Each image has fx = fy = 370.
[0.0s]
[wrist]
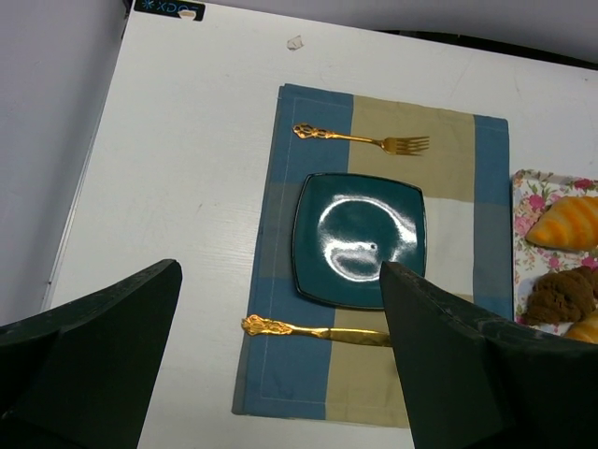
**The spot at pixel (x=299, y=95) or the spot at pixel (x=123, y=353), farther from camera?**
The spot at pixel (x=299, y=95)

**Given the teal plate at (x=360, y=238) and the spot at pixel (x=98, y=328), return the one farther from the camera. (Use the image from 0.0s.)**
The teal plate at (x=360, y=238)

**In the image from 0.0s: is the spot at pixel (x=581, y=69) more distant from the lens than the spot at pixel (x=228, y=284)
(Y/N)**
Y

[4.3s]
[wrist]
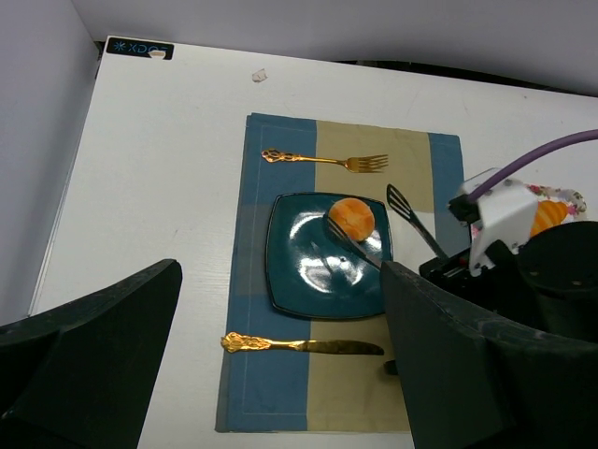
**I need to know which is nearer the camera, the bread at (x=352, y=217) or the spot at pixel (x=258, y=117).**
The bread at (x=352, y=217)

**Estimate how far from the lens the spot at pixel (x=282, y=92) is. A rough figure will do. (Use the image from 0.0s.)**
0.56 m

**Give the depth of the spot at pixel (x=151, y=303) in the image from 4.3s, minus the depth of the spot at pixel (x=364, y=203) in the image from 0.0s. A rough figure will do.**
-0.38 m

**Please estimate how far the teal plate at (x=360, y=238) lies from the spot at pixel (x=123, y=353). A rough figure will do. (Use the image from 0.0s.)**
0.42 m

